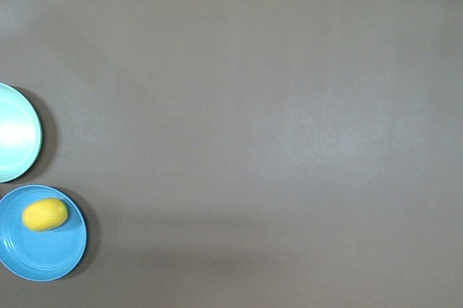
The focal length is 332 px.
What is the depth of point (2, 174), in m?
0.664
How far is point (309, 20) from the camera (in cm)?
62.8
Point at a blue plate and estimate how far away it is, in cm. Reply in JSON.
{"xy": [41, 254], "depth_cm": 68.3}
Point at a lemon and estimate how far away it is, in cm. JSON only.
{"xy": [45, 215], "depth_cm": 61.0}
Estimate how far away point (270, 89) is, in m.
0.643
